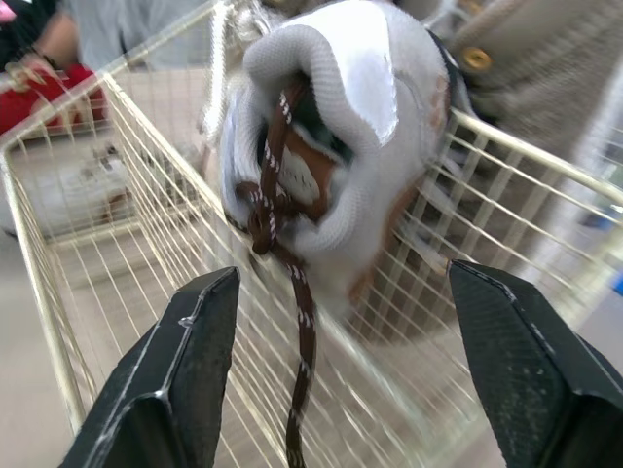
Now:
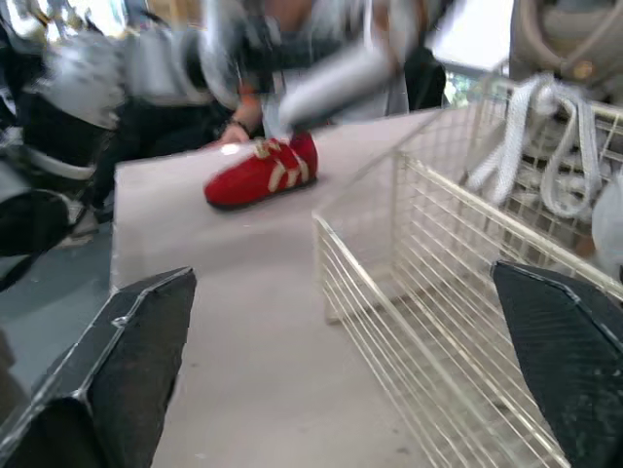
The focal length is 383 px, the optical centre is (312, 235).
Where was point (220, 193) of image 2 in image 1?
out of view
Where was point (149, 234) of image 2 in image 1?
out of view
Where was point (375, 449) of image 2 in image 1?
[63, 428]
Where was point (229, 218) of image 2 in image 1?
out of view
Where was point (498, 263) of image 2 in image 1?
on the gripper
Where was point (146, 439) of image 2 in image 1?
on the gripper
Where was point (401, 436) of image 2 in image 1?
hidden
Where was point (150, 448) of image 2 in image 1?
on the gripper
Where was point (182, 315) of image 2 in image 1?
on the gripper
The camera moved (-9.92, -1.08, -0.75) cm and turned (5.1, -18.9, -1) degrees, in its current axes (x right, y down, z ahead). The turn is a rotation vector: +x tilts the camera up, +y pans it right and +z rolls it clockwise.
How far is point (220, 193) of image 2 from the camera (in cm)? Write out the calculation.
In image 1: out of view, so can't triangulate
Estimated depth ≈ 47.3 cm
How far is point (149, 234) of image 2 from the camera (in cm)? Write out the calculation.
In image 1: out of view, so can't triangulate
Estimated depth ≈ 43.6 cm
